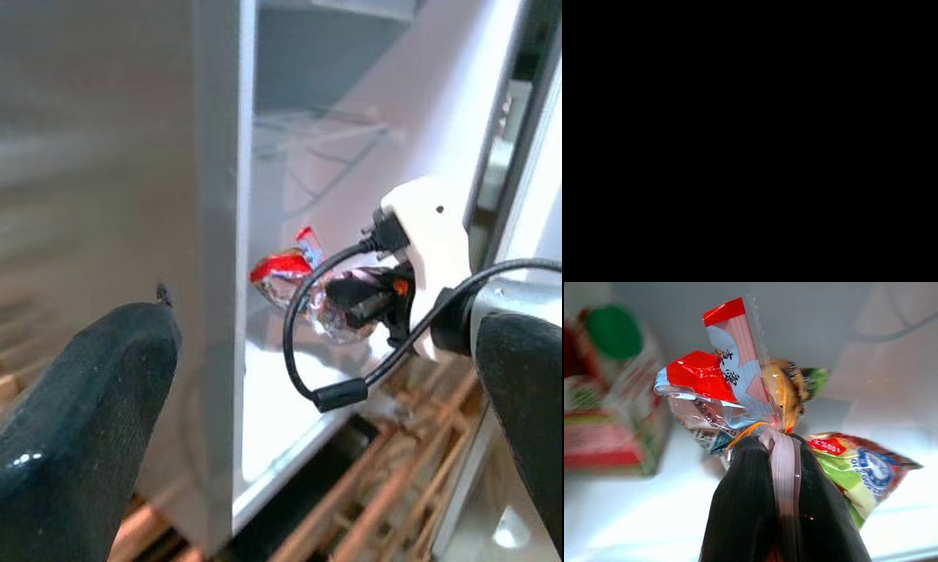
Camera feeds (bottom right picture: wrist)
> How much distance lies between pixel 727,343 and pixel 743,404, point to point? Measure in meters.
about 0.027 meters
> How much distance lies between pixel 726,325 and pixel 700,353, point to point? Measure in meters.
about 0.026 meters
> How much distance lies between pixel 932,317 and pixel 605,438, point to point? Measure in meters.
about 0.277 meters
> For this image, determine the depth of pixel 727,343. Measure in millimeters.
about 91 millimeters
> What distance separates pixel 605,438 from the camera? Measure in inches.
about 6.2 inches
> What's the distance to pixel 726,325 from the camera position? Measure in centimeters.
about 8.7 centimeters
